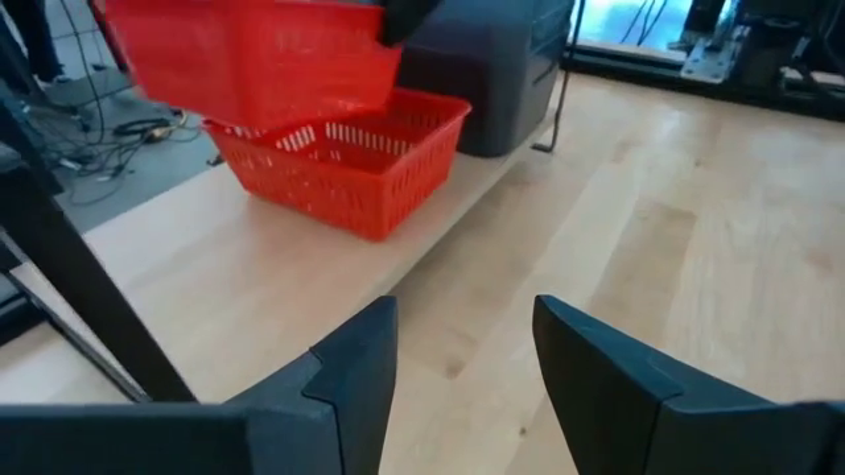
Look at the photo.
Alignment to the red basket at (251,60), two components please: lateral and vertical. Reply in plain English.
0.082 meters to the left and 0.066 meters up to line up with the red basket at (251,60).
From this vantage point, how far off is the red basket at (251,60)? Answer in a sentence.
That's 0.174 meters.
